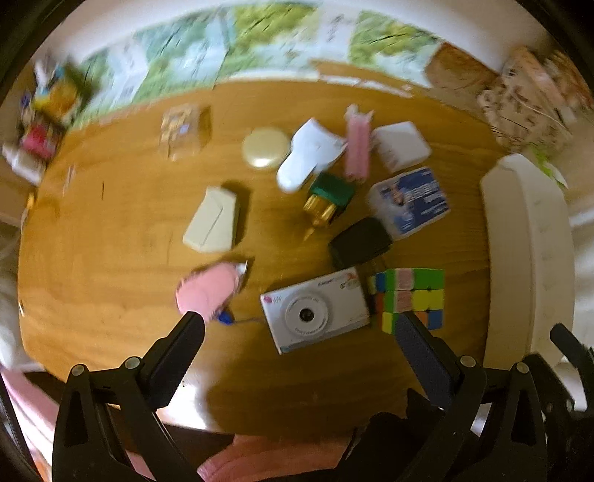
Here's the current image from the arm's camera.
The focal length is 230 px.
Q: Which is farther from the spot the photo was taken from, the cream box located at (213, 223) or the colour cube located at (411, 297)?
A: the cream box
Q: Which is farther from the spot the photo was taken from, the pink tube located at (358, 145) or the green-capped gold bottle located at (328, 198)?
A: the pink tube
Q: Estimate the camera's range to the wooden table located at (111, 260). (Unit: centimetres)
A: 20.3 centimetres
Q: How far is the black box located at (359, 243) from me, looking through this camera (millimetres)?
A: 205 millimetres
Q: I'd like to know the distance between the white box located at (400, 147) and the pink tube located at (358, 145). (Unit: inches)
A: 2.0 inches
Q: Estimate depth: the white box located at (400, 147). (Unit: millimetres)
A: 222 millimetres
